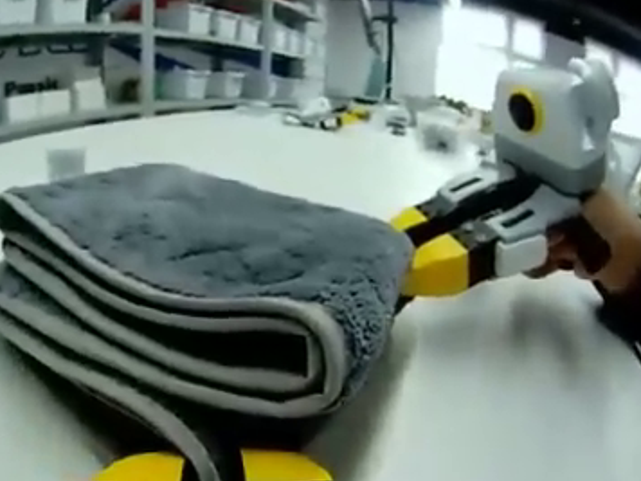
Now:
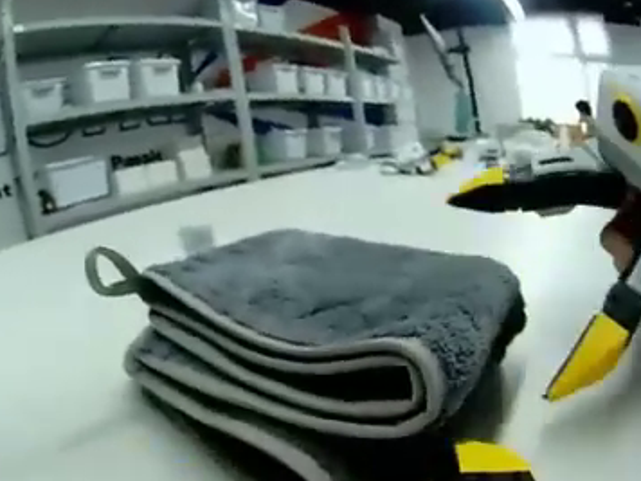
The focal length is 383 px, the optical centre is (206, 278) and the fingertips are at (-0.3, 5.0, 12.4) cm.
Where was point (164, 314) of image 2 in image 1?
[19, 244]
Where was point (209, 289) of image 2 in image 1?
[71, 218]
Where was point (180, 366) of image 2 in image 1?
[31, 307]
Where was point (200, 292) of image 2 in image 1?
[60, 221]
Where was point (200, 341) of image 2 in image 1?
[57, 279]
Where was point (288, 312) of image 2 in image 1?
[160, 253]
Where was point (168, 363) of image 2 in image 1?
[17, 302]
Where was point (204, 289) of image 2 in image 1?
[65, 217]
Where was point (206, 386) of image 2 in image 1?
[59, 333]
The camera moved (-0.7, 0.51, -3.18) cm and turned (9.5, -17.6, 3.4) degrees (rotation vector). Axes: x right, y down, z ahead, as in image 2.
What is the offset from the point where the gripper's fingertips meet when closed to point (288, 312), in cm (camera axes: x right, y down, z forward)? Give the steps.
Match in image 1: (160, 253)
Lens distortion: small
Without the rotation = (160, 253) rotated by (-9.5, 17.6, -3.4) degrees = (279, 316)
Shift in x = 279 - 288 = -9 px, too small to triangulate
Estimated depth ~ 15.5 cm
Right of the camera = (x - centre x) * depth / focal length = (288 - 206) * 15.5 / 383 = 3.3 cm
Down from the camera = (y - centre y) * depth / focal length = (312 - 278) * 15.5 / 383 = 1.4 cm
From the fingertips = (right, down, depth) - fingertips = (3.3, 1.4, 15.5) - (-0.3, 5.0, 12.4) = (3.6, -3.6, 3.1) cm
Between the fingers? no
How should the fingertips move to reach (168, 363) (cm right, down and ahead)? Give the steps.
Match in image 1: (17, 302)
Lens distortion: too large to triangulate
Estimated depth ~ 18.8 cm
Right of the camera = (x - centre x) * depth / focal length = (168 - 206) * 18.8 / 383 = -1.9 cm
Down from the camera = (y - centre y) * depth / focal length = (363 - 278) * 18.8 / 383 = 4.2 cm
From the fingertips = (right, down, depth) - fingertips = (-1.9, 4.2, 18.8) - (-0.3, 5.0, 12.4) = (-1.6, -0.8, 6.4) cm
Between the fingers? no
